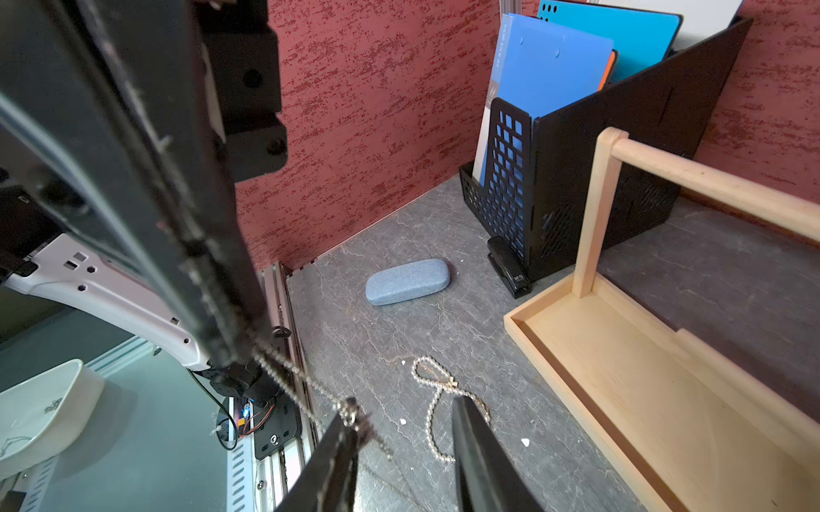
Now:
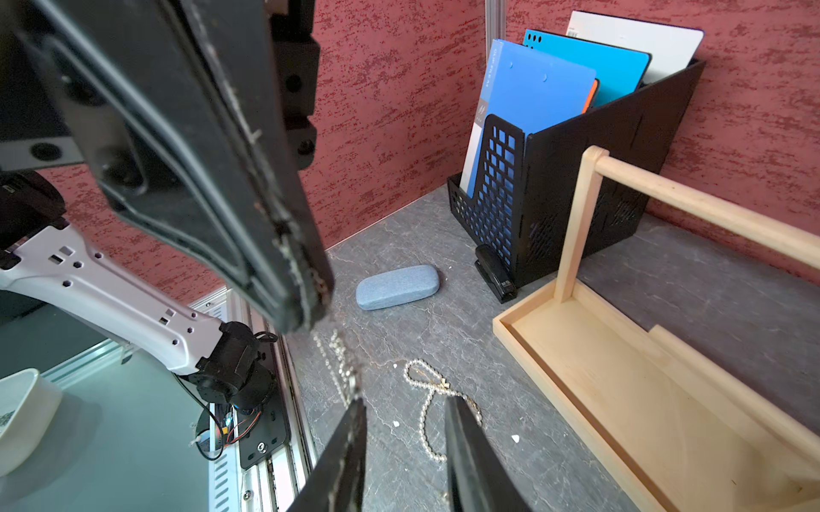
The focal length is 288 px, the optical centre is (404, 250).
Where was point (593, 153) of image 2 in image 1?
[609, 136]
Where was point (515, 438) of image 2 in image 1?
[525, 442]
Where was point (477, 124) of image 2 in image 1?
[487, 108]
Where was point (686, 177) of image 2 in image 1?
[729, 155]
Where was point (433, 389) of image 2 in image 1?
[441, 388]
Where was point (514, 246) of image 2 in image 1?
[527, 239]
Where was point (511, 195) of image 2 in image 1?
[521, 185]
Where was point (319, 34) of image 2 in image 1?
[321, 24]
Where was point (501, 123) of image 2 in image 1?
[507, 108]
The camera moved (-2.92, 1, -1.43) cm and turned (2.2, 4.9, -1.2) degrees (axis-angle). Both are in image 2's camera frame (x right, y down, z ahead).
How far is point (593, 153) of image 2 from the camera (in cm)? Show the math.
Same point in image 1: (609, 136)
Lens distortion: small
With the camera's turn undone = (609, 136) rotated by (-2.2, -4.9, 1.2) degrees = (574, 158)
Shift in x = 574 − 593 = -19 px
Pixels from centre = 574 − 404 = 170 px
Depth = (focal length × move right − pixels from centre × move ahead) / shift = (288 × (-2.92) − 170 × (-1.43)) / (-19) = (-840.96 − (-243.1)) / (-19) = -597.86 / (-19) = 31.5 cm
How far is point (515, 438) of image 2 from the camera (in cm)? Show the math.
Same point in image 1: (525, 442)
Lens distortion: small, but non-square pixels can throw off triangulation
Estimated depth ≈ 36.7 cm
